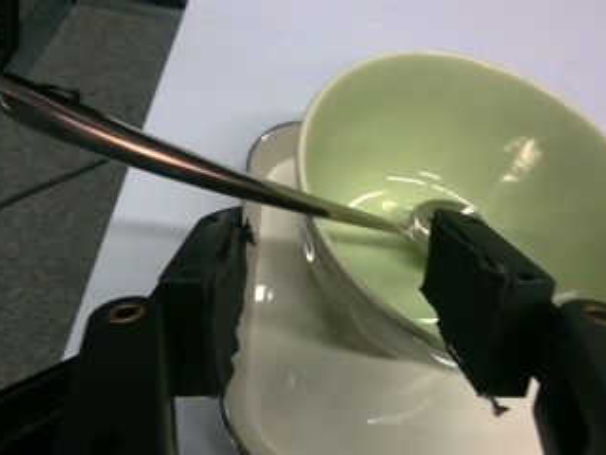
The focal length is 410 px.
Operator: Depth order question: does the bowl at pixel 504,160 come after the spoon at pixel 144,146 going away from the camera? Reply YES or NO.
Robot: YES.
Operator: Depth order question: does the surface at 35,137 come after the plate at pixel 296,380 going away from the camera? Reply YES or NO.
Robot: YES.
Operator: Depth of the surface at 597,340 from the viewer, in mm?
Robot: Maybe 63 mm.
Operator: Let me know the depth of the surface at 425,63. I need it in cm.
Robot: 15.8 cm from the camera.
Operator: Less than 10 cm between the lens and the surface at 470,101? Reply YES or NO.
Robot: NO.
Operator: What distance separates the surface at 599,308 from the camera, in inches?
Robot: Roughly 2.8 in.
